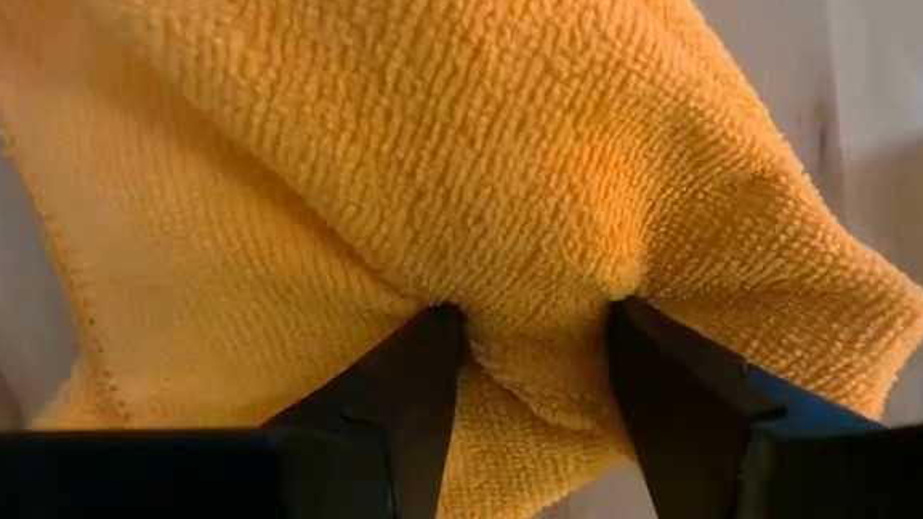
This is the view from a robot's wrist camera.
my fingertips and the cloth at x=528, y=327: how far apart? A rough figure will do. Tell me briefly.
The Euclidean distance from the gripper fingertips to the cloth at x=528, y=327 is 1 cm.
